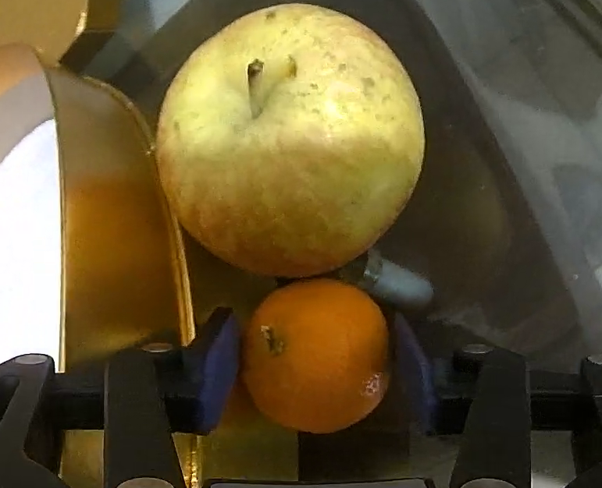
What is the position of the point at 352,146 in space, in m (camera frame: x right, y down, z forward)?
(0.012, -0.022, 0.131)

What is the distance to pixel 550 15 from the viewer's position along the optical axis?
209 millimetres

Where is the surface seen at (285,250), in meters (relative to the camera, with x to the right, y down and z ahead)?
(-0.004, 0.002, 0.141)

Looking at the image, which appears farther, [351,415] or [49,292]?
[49,292]

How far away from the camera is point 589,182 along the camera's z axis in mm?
180

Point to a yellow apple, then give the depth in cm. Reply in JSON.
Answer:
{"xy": [292, 138], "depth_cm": 13.2}

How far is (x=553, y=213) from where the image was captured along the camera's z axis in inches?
7.29

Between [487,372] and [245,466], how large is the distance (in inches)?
2.94

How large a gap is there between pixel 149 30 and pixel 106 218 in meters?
0.28

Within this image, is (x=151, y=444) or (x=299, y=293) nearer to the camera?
(x=151, y=444)

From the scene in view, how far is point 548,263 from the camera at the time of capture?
0.592 ft

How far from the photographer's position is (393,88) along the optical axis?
5.34 inches

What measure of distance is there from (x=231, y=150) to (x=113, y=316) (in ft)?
0.16

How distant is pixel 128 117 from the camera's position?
0.20m

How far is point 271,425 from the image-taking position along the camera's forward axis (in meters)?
0.15

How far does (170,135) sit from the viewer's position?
151mm

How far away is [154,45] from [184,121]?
257mm

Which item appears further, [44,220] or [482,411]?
[44,220]
